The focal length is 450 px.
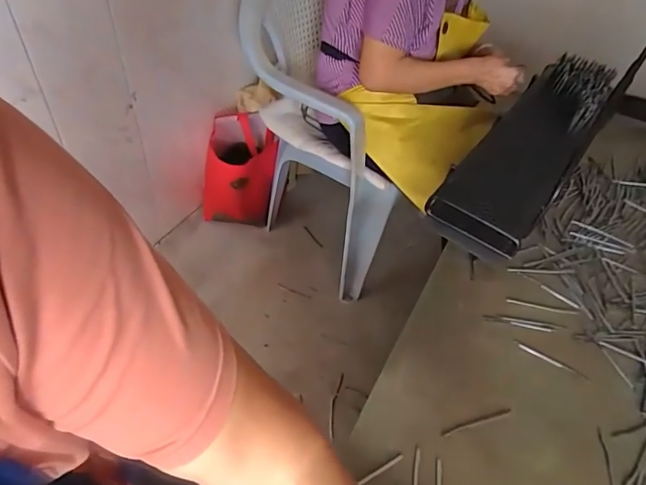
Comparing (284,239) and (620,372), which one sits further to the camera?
(284,239)

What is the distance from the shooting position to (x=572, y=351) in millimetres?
664

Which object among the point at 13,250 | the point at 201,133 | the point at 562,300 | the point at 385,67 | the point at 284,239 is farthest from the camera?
the point at 284,239

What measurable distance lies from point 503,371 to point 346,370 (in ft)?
1.985

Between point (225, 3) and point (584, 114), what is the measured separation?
0.766 m

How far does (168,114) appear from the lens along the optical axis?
1.142 m

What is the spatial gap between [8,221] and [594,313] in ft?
2.535

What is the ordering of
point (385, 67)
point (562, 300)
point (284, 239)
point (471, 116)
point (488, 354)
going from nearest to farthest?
point (488, 354) → point (562, 300) → point (385, 67) → point (471, 116) → point (284, 239)

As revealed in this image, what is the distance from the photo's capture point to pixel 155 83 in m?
1.080

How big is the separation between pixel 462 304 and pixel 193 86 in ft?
2.789

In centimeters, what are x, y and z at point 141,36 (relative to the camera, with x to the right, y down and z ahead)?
(-41.6, -46.9, 98.2)

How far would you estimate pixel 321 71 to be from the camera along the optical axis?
98.5cm

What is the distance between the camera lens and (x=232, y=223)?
1.332 metres

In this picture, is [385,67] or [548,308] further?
[385,67]

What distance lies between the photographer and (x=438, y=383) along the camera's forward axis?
0.601 m

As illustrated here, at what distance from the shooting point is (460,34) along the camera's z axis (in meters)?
0.934

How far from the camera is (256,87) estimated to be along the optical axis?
4.092ft

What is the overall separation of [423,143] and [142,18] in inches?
26.59

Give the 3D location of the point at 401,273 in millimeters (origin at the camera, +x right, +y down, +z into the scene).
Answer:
(222, 88, 1308)

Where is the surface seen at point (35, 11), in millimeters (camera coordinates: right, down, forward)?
(-493, -395, 720)

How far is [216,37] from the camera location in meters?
1.035

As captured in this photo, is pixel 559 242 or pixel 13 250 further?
pixel 559 242

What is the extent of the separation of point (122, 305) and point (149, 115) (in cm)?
104.6
